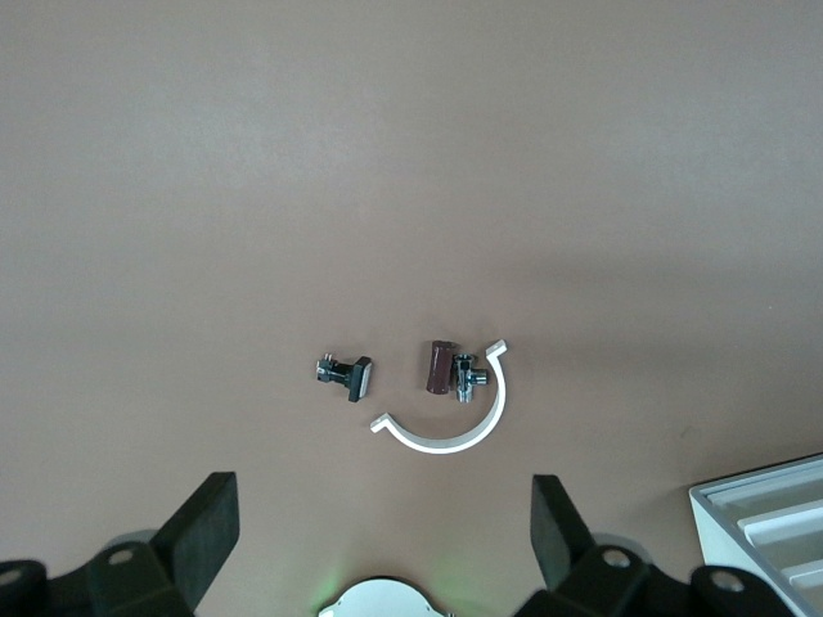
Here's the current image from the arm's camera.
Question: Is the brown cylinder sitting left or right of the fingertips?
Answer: Right

